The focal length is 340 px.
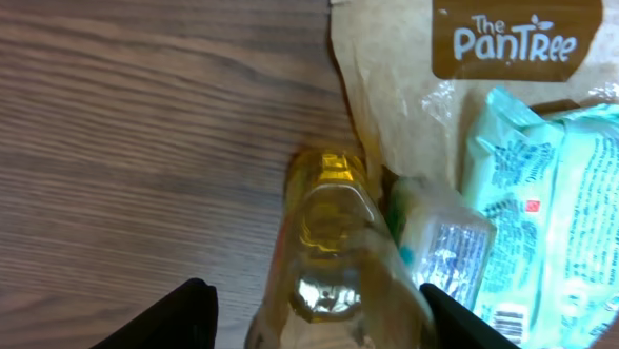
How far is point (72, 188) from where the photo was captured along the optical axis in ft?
0.63

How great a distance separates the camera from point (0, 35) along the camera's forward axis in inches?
6.66

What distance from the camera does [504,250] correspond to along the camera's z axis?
0.14 metres

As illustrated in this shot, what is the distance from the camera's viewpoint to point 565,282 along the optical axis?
0.14m

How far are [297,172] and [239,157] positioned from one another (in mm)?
36

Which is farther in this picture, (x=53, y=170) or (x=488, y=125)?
(x=53, y=170)

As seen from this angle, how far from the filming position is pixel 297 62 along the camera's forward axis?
17.2 cm

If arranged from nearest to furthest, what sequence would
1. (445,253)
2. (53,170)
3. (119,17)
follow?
(445,253) → (119,17) → (53,170)

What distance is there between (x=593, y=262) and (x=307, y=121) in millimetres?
141

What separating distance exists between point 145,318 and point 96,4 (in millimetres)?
162

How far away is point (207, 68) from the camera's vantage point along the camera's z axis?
17.3 centimetres

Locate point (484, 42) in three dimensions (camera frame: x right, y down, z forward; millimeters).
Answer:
(72, -54, 140)

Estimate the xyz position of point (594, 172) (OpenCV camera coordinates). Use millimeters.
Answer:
(113, -1, 133)

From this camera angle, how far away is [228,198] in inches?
7.63

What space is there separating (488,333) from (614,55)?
15.3 cm

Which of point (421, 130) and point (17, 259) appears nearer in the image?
point (421, 130)

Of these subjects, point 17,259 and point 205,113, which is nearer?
point 205,113

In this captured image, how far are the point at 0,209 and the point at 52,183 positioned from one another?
3.7cm

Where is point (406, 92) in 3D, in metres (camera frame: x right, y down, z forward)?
(0.042, -0.035, 0.146)

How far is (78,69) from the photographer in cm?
17.3

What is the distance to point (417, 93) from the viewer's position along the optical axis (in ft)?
0.48

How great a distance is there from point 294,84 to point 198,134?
0.188 feet

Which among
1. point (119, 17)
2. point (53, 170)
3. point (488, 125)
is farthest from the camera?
point (53, 170)
